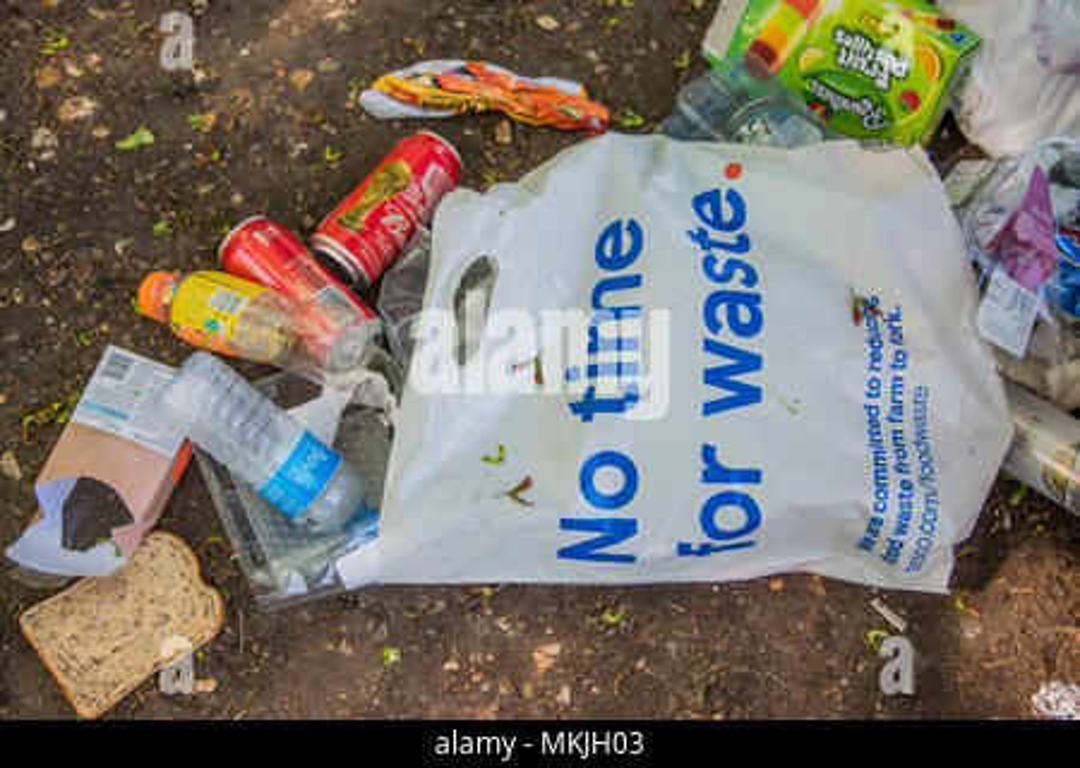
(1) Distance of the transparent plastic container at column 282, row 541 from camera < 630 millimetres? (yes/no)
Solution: No.
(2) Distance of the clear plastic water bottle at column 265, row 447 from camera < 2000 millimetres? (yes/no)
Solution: Yes.
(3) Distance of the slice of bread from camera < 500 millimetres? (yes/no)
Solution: No.
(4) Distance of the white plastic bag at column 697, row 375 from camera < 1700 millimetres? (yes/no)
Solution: Yes.
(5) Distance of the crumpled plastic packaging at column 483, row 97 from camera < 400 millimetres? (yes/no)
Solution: No.
